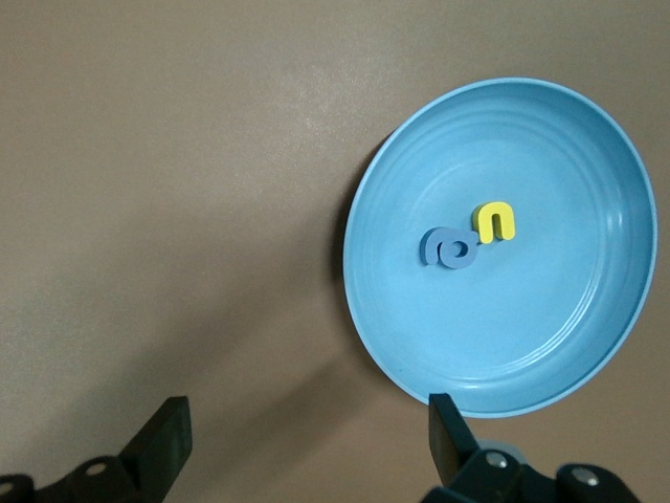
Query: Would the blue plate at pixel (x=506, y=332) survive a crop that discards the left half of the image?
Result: Yes.
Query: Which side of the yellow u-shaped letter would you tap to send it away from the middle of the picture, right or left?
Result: Left.
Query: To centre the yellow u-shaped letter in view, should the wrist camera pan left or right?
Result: Right.
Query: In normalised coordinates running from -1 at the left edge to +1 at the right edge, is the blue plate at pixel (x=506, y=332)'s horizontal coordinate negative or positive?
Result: Positive.
